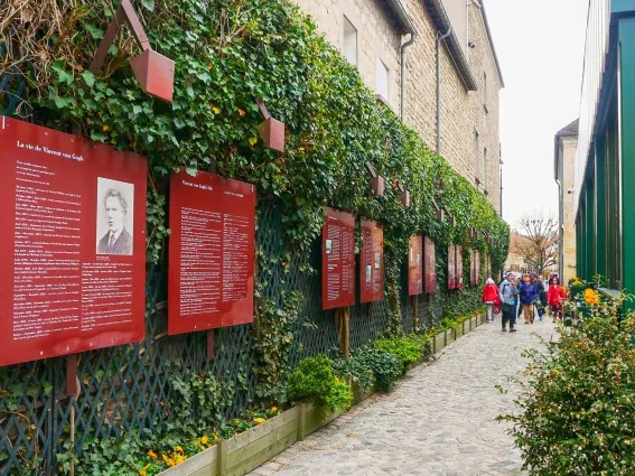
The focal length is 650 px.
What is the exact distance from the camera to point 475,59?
24036 millimetres

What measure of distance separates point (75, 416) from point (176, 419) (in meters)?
1.02

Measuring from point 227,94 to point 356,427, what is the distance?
378 cm

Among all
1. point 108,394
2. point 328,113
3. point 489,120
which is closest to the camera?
point 108,394

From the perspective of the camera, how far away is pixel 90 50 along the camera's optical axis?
392cm

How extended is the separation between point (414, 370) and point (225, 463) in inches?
244

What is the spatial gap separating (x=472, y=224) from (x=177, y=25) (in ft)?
46.8

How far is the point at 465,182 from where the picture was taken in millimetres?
17455

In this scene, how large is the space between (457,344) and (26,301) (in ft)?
39.2

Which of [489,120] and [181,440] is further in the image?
[489,120]

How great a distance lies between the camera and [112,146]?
4138 millimetres

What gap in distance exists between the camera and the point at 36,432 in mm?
3710

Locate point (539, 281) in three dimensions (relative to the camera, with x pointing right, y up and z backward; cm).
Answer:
(748, -147, -2137)

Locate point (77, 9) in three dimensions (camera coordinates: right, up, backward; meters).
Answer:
(-1.37, 1.31, -3.79)

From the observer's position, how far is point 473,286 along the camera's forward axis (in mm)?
19354

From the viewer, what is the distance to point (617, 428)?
11.3ft

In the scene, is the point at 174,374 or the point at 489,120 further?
the point at 489,120

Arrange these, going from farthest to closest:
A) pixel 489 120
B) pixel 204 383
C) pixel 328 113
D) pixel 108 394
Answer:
pixel 489 120
pixel 328 113
pixel 204 383
pixel 108 394

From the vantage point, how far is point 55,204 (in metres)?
3.65

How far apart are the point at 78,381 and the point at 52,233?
3.20 feet

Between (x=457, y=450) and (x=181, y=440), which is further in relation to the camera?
(x=457, y=450)

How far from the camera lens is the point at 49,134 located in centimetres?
363

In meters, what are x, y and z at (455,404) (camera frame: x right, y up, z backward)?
(1.69, -2.05, -7.84)
